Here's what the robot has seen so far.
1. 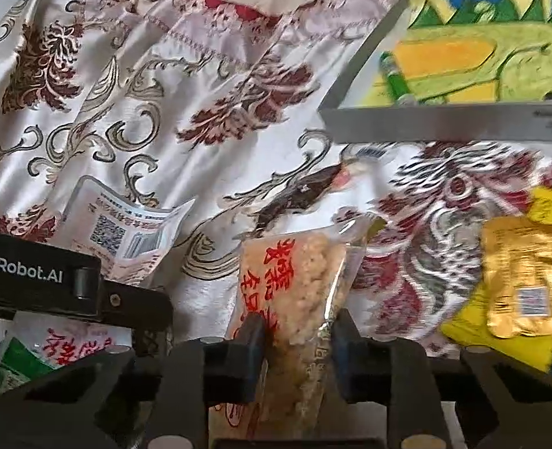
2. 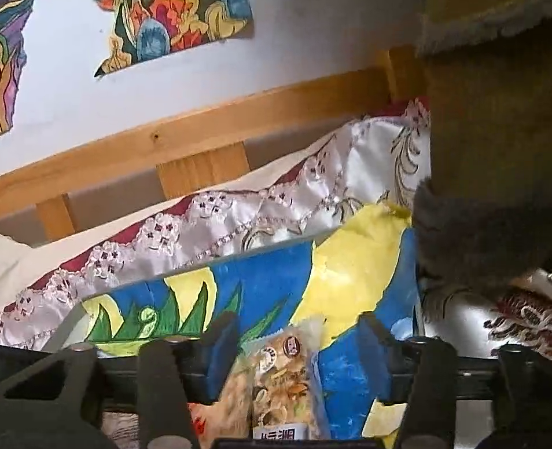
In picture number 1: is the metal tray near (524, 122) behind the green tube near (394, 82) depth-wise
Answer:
no
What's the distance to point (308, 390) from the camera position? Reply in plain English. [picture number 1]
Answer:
Depth: 11.7 centimetres.
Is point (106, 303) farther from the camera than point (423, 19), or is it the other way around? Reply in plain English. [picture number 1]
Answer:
That's point (423, 19).
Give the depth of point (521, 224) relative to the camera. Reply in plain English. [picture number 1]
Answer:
I'd say 18.3 centimetres.
